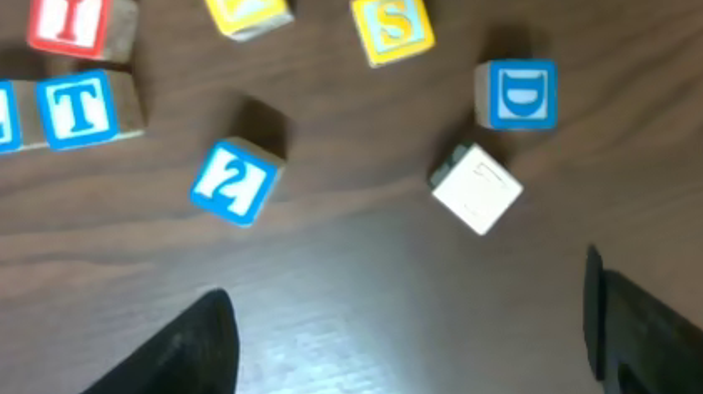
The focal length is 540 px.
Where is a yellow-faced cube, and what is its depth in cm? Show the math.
Position in the image: (394, 29)
Endpoints: (359, 34), (425, 12)
Size in pixels = √((425 − 359)² + (34 − 12)²) = 70 px
Physical size ≈ 3.1 cm
Distance from the camera = focal length × physical size ÷ size in pixels = 540 × 3.1 ÷ 70 = 23.9 cm
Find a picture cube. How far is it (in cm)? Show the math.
Position in the image: (231, 189)
Endpoints: (219, 215), (253, 146)
Size in pixels = √((253 − 219)² + (215 − 146)²) = 77 px
Physical size ≈ 3.4 cm
Distance from the camera = focal length × physical size ÷ size in pixels = 540 × 3.4 ÷ 77 = 23.8 cm
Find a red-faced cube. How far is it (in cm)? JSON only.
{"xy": [82, 17], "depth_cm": 22.9}
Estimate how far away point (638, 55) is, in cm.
28.0
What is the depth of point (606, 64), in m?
0.279
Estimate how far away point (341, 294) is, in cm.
27.5
